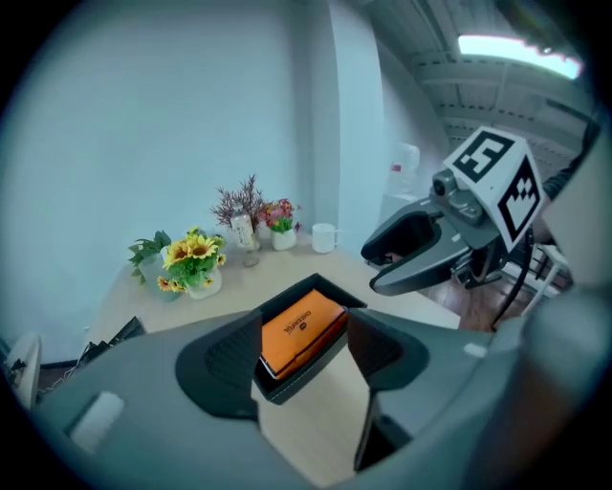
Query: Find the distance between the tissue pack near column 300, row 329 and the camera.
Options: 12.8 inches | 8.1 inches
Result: 8.1 inches
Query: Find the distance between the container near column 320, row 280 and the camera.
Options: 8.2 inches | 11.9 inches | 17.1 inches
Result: 11.9 inches
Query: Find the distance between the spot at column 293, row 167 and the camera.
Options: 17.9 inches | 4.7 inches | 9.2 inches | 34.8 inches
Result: 34.8 inches
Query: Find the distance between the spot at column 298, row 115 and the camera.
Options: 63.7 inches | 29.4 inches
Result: 29.4 inches
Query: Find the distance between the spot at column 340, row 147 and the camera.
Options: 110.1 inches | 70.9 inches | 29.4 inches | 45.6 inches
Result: 29.4 inches
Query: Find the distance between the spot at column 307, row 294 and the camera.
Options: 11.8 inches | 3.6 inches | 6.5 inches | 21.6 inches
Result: 11.8 inches
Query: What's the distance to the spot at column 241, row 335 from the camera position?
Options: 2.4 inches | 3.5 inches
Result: 2.4 inches
